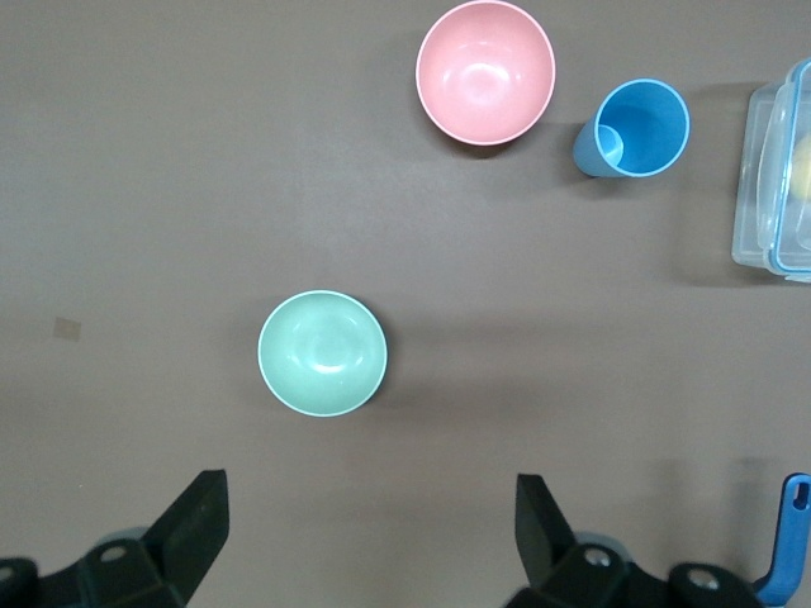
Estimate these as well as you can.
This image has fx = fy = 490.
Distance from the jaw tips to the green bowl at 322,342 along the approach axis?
0.40 meters
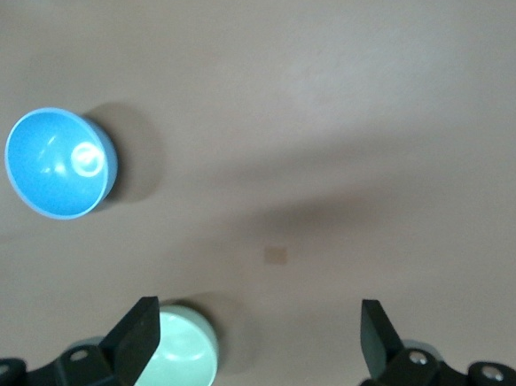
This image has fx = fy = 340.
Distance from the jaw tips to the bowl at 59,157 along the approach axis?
0.30 meters
